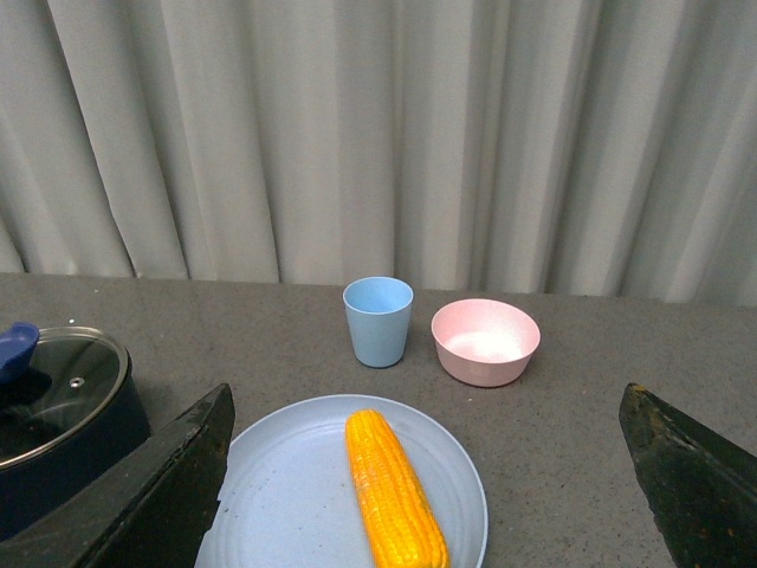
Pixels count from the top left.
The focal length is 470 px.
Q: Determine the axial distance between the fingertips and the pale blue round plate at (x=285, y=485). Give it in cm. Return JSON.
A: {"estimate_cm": 18.7}
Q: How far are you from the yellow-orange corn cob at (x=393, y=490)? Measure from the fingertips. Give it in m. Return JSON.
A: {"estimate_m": 0.273}
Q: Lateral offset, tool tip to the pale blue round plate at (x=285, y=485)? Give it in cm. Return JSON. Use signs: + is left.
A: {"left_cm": 8.9}
